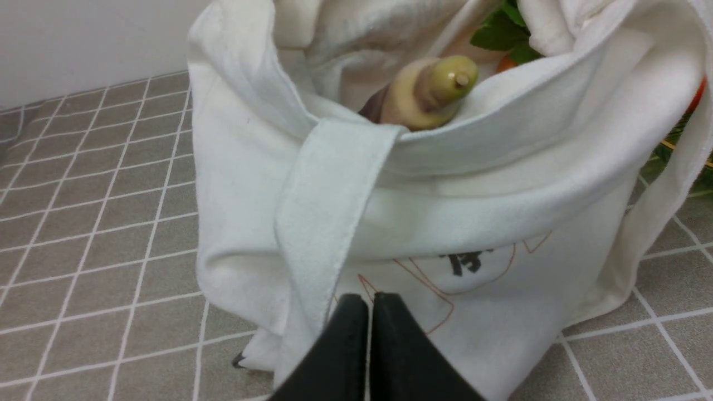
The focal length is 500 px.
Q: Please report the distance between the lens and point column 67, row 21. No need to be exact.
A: Close to 469 millimeters.
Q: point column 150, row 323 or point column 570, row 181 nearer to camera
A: It's point column 570, row 181.
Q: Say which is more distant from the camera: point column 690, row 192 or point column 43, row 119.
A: Point column 43, row 119 is further.
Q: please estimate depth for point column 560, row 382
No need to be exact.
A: It's about 235 millimeters away.
